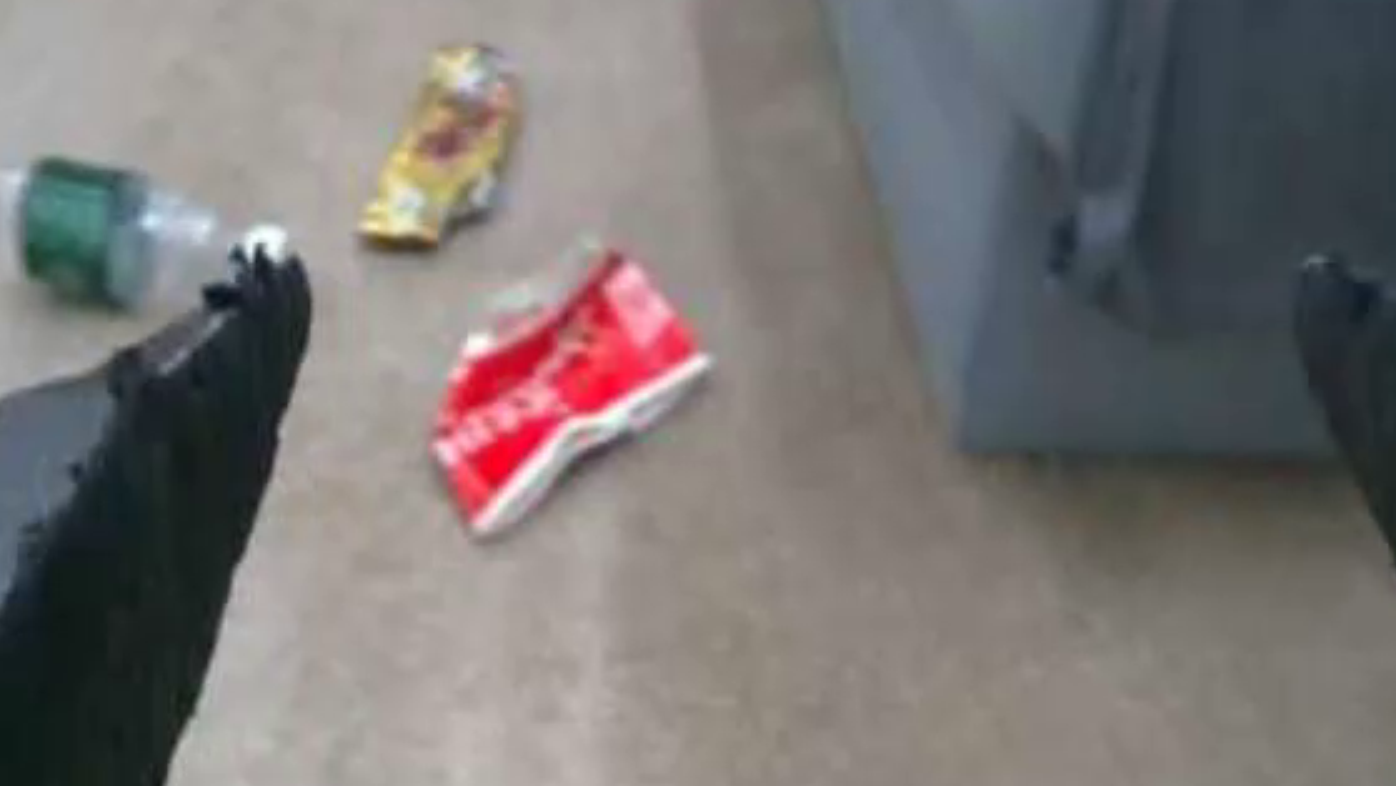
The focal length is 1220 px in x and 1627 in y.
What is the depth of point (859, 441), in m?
0.724
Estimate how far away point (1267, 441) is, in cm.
71.6
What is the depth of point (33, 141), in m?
0.847
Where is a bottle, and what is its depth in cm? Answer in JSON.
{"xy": [103, 236], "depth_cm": 71.1}
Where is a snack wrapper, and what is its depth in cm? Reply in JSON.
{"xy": [586, 356], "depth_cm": 71.1}
